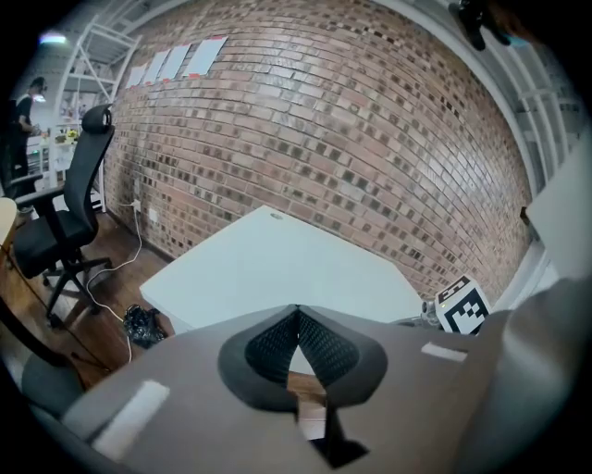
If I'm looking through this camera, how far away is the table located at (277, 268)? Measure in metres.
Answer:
0.307 metres.
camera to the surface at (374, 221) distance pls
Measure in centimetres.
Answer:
65.5 centimetres.
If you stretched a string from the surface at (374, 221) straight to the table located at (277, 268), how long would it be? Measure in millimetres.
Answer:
584 millimetres.
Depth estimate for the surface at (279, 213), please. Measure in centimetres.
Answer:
64.9 centimetres.
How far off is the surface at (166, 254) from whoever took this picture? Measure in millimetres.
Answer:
889 millimetres.
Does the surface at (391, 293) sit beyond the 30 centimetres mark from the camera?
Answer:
Yes.
